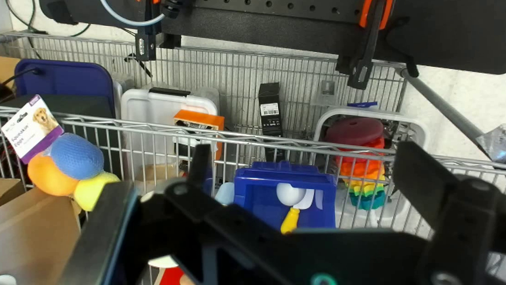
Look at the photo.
Q: Longest side of the orange toy at (51, 180) — how long (inches)? Round it. Reply in plain English.
A: Best guess, 3 inches.
Q: how far the orange toy at (51, 180) from the yellow handle at (290, 222)
Measure in inches. Round it. Reply in plain English.
A: Approximately 15 inches.
Q: How far from the camera would you say the yellow handle at (290, 222) is (inches)? Round it. Reply in plain English.
A: The camera is 21 inches from the yellow handle at (290, 222).
